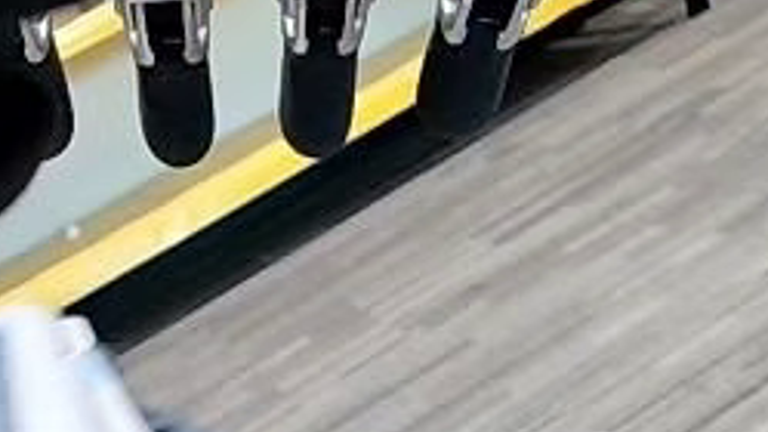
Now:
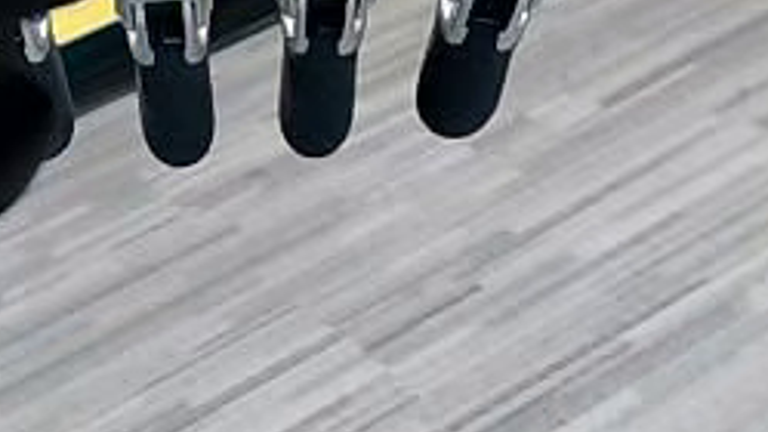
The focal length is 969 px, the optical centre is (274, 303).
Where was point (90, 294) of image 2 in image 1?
[328, 422]
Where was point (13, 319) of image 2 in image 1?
out of view
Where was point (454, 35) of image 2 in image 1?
on the gripper
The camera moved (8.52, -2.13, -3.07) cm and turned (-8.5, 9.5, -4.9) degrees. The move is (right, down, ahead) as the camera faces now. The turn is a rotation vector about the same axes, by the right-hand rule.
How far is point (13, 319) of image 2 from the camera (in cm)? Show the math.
In image 1: out of view, so can't triangulate
Depth by eye ≈ 111.2 cm
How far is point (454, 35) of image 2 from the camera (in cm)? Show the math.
In image 1: it moves with the camera, so can't triangulate
Depth by eye ≈ 15.9 cm
